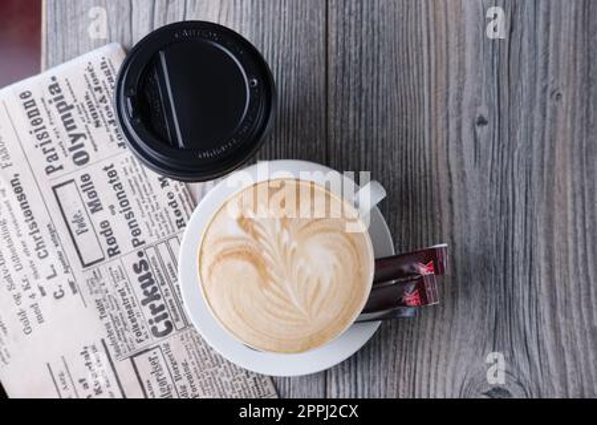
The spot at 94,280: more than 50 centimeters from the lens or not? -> Yes.
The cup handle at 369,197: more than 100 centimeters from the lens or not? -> No.
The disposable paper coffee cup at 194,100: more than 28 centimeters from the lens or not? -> Yes.
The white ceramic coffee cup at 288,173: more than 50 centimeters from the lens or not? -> Yes.
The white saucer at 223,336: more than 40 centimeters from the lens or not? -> Yes.
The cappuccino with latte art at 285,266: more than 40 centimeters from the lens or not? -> Yes.
